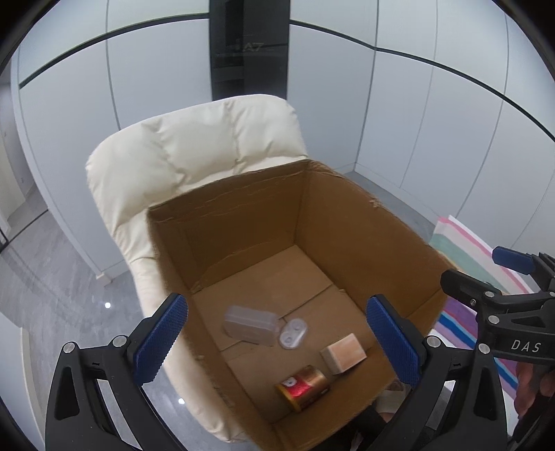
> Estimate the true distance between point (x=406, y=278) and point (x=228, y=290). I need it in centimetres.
31.3 centimeters
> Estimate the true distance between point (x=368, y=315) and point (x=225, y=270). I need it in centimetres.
33.8 centimeters
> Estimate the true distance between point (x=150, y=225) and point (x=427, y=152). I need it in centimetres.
145.8 centimeters
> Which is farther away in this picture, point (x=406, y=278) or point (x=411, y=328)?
point (x=406, y=278)
